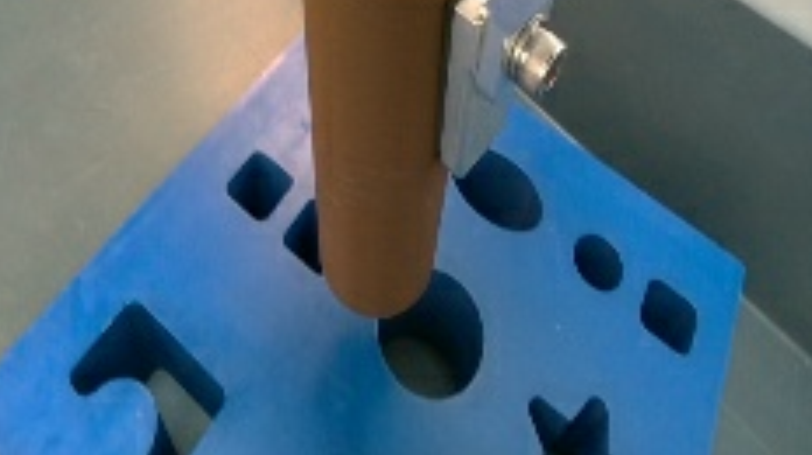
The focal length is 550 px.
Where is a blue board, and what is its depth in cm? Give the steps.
Pixel: (530, 442)
Edge pixels: (53, 303), (713, 430)
Size in pixels = √((713 - 53)² + (430 - 303)²) = 672 px
Physical size ≈ 26.0 cm
Distance from the camera = focal length × physical size / size in pixels = 550 × 26.0 / 672 = 21.3 cm
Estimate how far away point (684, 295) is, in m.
0.241
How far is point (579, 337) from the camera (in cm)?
22.5
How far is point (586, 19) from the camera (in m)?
0.324
